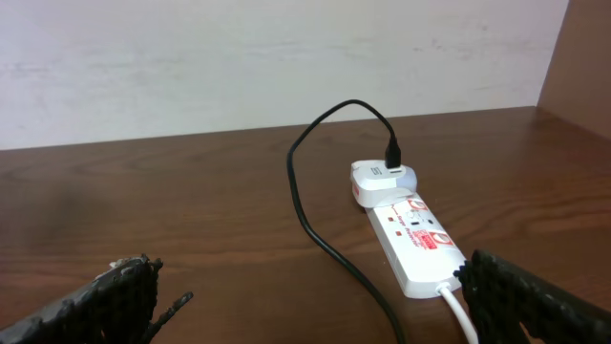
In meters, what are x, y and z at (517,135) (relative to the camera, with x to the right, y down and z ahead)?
(0.385, -0.063, 0.549)

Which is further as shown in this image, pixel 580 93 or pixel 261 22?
pixel 580 93

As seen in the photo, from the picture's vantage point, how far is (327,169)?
0.47 meters

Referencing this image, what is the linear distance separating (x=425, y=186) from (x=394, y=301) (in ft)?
0.65

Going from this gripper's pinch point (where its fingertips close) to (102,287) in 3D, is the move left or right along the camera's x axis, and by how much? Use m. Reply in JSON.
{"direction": "left", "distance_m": 0.048}

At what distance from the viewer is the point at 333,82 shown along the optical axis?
59.1cm

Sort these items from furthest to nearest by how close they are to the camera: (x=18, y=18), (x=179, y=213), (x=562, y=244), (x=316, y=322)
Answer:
1. (x=18, y=18)
2. (x=179, y=213)
3. (x=562, y=244)
4. (x=316, y=322)

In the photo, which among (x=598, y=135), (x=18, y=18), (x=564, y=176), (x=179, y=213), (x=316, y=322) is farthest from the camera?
(x=598, y=135)

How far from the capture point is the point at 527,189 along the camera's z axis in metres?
0.41

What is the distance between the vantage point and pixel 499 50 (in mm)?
592

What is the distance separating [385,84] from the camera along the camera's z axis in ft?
1.98

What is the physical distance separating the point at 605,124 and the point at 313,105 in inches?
19.83

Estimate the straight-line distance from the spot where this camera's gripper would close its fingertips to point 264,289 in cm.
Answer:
21.8

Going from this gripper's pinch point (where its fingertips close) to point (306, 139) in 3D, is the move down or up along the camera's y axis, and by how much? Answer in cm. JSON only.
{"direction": "up", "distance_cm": 9.1}

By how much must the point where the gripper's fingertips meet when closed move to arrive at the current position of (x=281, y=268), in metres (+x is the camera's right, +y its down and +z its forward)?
(-0.022, 0.065, 0.220)

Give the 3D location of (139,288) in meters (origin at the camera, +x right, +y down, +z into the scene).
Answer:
(-0.045, 0.032, 0.085)

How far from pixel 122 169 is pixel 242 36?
300mm

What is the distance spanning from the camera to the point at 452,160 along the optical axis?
484 millimetres

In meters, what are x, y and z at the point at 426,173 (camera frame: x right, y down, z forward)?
(0.182, 0.004, 0.455)

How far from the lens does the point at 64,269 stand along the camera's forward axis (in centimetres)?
32.7

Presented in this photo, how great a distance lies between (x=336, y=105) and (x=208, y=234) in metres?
0.37

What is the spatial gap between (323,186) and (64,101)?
0.50 m

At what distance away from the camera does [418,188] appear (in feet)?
1.39

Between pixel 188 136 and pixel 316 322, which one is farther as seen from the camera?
pixel 188 136

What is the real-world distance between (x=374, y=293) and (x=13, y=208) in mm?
494

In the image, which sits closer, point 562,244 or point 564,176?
point 562,244

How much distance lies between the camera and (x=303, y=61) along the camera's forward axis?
1.855ft
